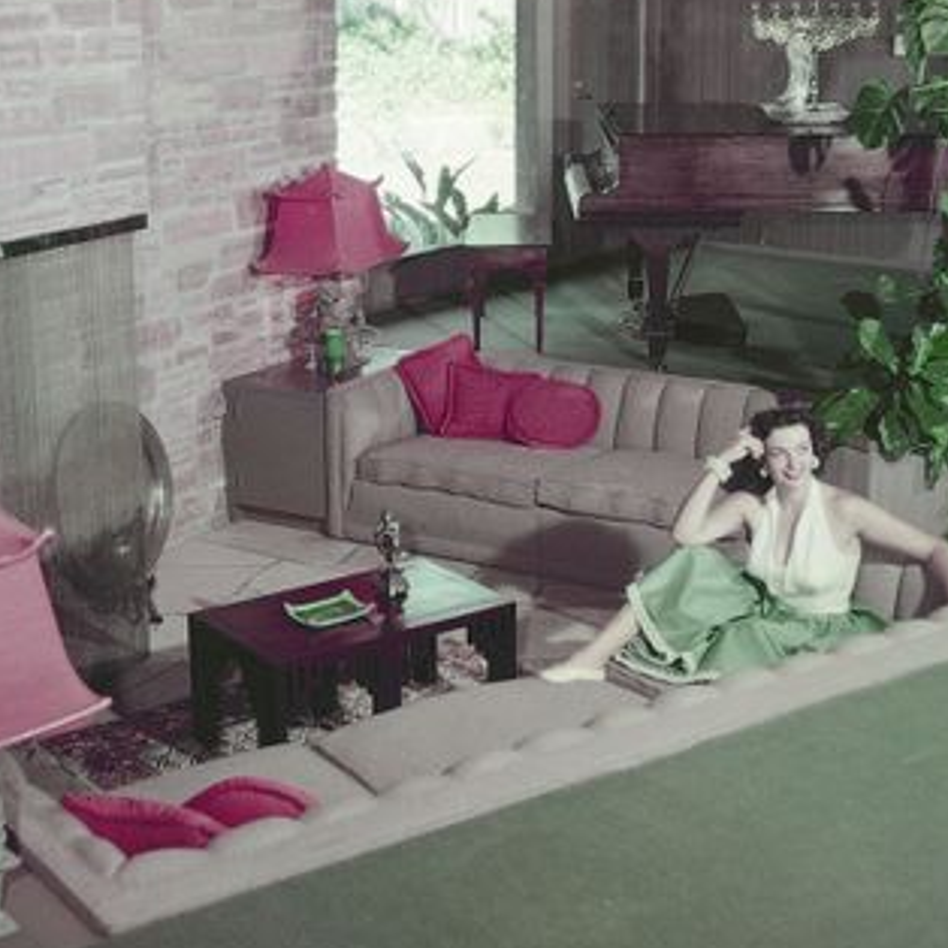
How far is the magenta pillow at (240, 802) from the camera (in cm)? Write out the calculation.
Opposite edges: (188, 809), (305, 793)
Physical size ≈ 26.6 cm
Apparent size = sqrt((305 - 188)^2 + (809 - 793)^2) = 118 px
Focal length ≈ 1810 px
Distance = focal length * physical size / apparent size = 1810 * 26.6 / 118 = 408.0 cm
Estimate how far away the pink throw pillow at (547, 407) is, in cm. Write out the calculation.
Opposite edges: (505, 413), (601, 413)
Physical size ≈ 38.5 cm
Apparent size = 601 - 505 = 96 px
Distance = focal length * physical size / apparent size = 1810 * 38.5 / 96 = 725.9 cm
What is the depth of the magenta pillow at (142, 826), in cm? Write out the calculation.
Opposite edges: (62, 806), (223, 833)
Physical size ≈ 34.8 cm
Apparent size = sqrt((223 - 62)^2 + (833 - 806)^2) = 163 px
Distance = focal length * physical size / apparent size = 1810 * 34.8 / 163 = 386.4 cm
